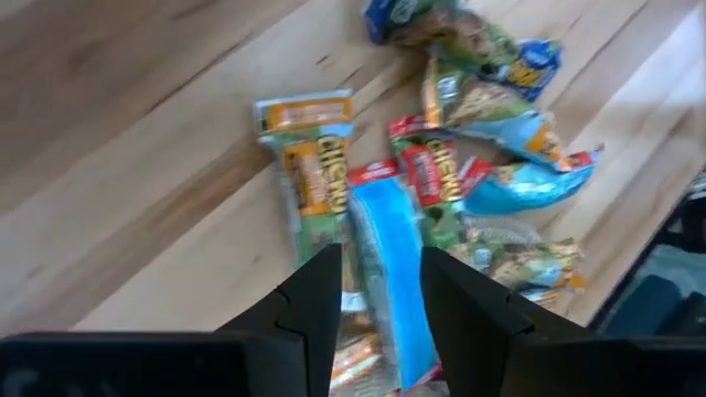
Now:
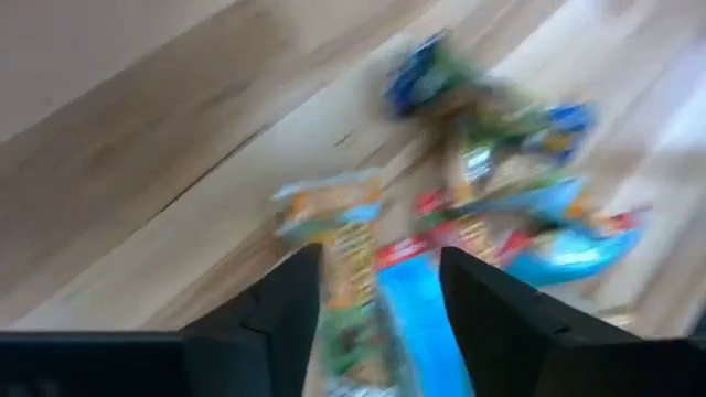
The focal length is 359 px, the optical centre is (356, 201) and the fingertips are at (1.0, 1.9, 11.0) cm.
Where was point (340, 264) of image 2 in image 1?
[314, 175]
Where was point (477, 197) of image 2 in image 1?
[445, 124]
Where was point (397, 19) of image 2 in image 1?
out of view
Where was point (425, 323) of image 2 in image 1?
[393, 235]
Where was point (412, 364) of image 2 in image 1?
[381, 273]
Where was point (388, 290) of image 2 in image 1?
[361, 206]
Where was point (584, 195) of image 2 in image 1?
[544, 130]
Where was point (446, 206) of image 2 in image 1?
[417, 130]
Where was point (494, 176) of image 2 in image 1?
[463, 104]
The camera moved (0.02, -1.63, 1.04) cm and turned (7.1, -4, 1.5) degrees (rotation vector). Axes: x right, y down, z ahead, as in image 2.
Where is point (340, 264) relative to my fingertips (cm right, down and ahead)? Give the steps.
Match in image 1: (314, 175)
Lens distortion: small
Without the rotation = (314, 175) rotated by (-7.1, 4, -1.5) degrees = (339, 220)
Shift in y = 220 - 264 = -44 px
Pixels from centre = 220 - 201 = 19 px
Depth = (focal length * move down - pixels from centre * move ahead) / shift = (359 * (-1.63) - 19 * 1.04) / (-44) = (-585.17 - 19.76) / (-44) = -604.93 / (-44) = 13.7 cm
Right of the camera = (x - centre x) * depth / focal length = (340 - 356) * 13.7 / 359 = -0.6 cm
Down from the camera = (y - centre y) * depth / focal length = (264 - 201) * 13.7 / 359 = 2.4 cm
From the fingertips = (right, down, depth) - fingertips = (-0.6, 2.4, 13.7) - (1.0, 1.9, 11.0) = (-1.6, 0.5, 2.7) cm
Between the fingers? no
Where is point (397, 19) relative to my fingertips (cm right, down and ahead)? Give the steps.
Match in image 1: out of view, so can't triangulate
Estimated depth: about 16.4 cm
Right of the camera = (x - centre x) * depth / focal length = (397 - 356) * 16.4 / 359 = 1.9 cm
Down from the camera = (y - centre y) * depth / focal length = (19 - 201) * 16.4 / 359 = -8.3 cm
From the fingertips = (right, down, depth) - fingertips = (1.9, -8.3, 16.4) - (1.0, 1.9, 11.0) = (0.9, -10.2, 5.4) cm
Between the fingers? no
